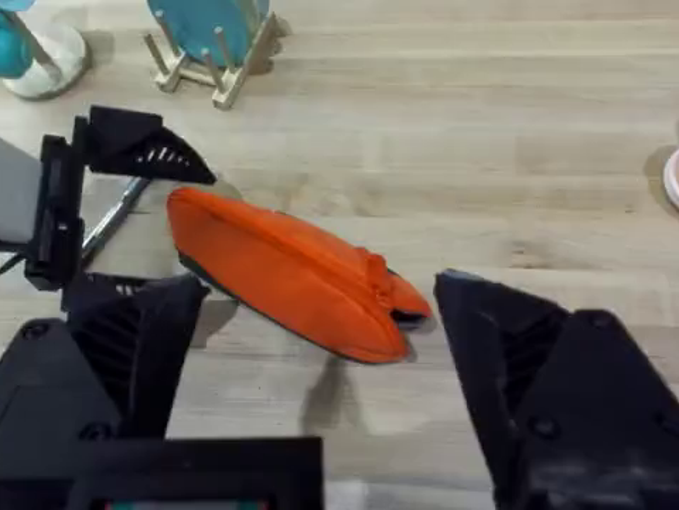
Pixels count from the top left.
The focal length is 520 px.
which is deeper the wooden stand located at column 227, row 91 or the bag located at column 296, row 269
The wooden stand
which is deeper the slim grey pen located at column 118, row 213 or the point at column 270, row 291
The slim grey pen located at column 118, row 213
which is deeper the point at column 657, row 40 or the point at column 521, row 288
The point at column 657, row 40
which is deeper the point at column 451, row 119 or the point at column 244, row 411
The point at column 451, row 119
